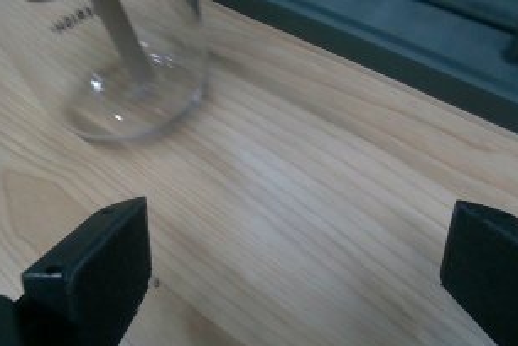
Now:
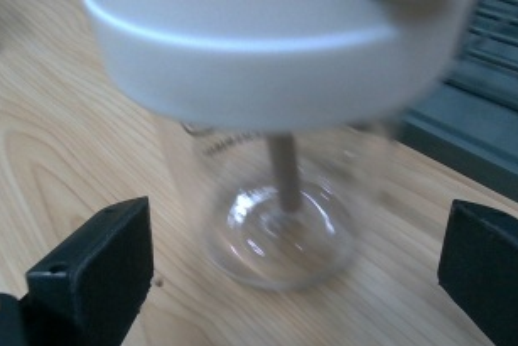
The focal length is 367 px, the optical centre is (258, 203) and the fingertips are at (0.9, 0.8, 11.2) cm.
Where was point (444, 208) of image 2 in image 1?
[291, 72]
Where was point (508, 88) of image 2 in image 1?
out of view
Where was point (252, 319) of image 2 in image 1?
[104, 172]
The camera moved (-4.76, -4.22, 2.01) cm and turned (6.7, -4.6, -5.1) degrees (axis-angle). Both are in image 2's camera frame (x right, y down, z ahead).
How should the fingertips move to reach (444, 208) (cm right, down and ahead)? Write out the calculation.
In image 1: (291, 72)
Lens distortion: small
Corrected for the turn = (291, 72) rotated by (-6.7, 4.6, 5.1) degrees = (329, 122)
Disparity in x = 329 - 444 = -115 px
Pixels from centre = 329 - 258 = 71 px
Depth = (focal length * move right - pixels from centre * move ahead) / disparity = (367 * (-4.76) - 71 * 2.01) / (-115) = (-1746.92 - 142.71) / (-115) = -1889.63 / (-115) = 16.4 cm
Right of the camera = (x - centre x) * depth / focal length = (444 - 258) * 16.4 / 367 = 8.3 cm
Down from the camera = (y - centre y) * depth / focal length = (208 - 203) * 16.4 / 367 = 0.2 cm
Offset = (right, down, depth) - fingertips = (8.3, 0.2, 16.4) - (0.9, 0.8, 11.2) = (7.4, -0.6, 5.2) cm
Between the fingers? no
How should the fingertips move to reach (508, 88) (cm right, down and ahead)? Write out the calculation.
In image 1: out of view, so can't triangulate
Depth by eye ≈ 16.8 cm
Right of the camera ≈ 11.6 cm
Down from the camera ≈ -5.3 cm
Offset = (right, down, depth) - fingertips = (11.6, -5.3, 16.8) - (0.9, 0.8, 11.2) = (10.7, -6.1, 5.6) cm
Between the fingers? no
